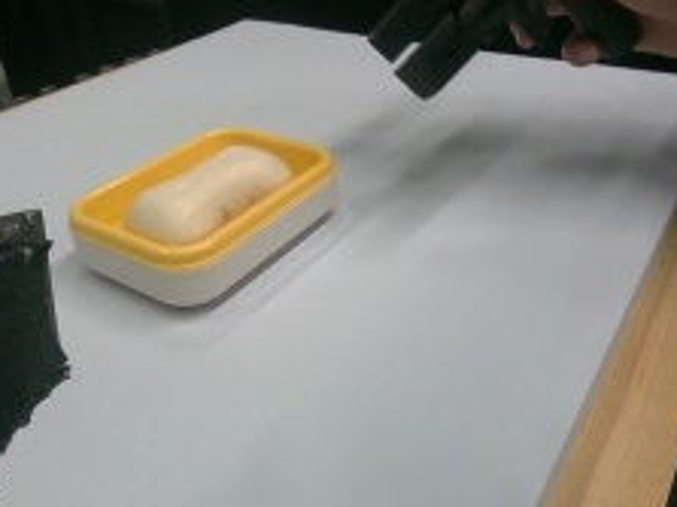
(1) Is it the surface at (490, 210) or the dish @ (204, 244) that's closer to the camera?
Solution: It looks like the dish @ (204, 244) is nearer.
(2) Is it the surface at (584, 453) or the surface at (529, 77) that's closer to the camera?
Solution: It looks like the surface at (584, 453) is nearer.
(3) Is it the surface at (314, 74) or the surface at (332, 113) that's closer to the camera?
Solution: It looks like the surface at (332, 113) is nearer.
